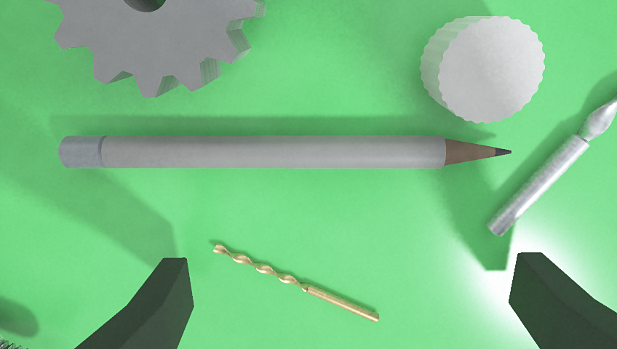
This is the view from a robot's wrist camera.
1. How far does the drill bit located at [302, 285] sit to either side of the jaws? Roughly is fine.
left by 15 mm
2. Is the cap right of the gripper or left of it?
right
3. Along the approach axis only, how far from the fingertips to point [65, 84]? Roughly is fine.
around 10 mm
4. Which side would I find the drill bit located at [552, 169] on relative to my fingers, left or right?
right
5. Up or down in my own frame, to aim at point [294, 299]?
down
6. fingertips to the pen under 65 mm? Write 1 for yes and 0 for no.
1
